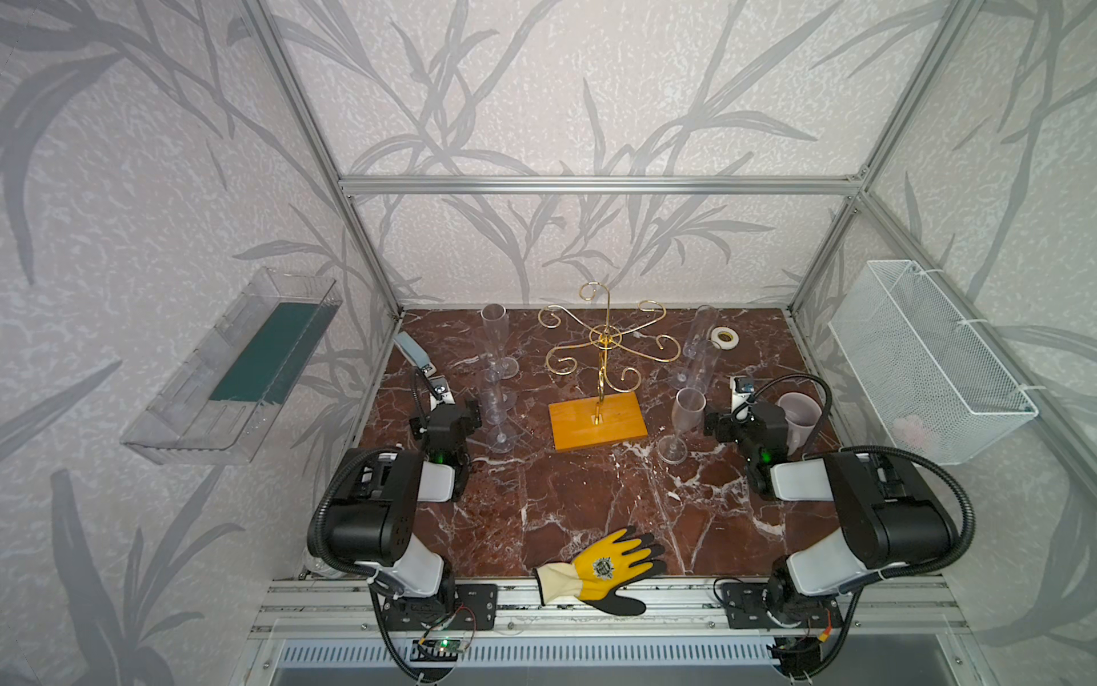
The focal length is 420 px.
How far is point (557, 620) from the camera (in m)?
0.74
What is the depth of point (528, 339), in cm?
117.0
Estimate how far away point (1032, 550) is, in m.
0.63
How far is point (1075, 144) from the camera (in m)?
0.58
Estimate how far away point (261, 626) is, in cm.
74.5
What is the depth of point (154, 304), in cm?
57.2
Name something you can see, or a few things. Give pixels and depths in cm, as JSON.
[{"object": "clear wine glass", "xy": [702, 346], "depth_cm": 102.2}, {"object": "clear wine glass", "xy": [701, 355], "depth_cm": 97.6}, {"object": "clear wine glass", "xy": [496, 398], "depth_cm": 84.0}, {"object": "pink item in basket", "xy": [911, 430], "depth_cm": 74.3}, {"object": "aluminium front rail", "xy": [525, 608], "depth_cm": 76.6}, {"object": "yellow black work glove", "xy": [596, 578], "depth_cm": 75.8}]
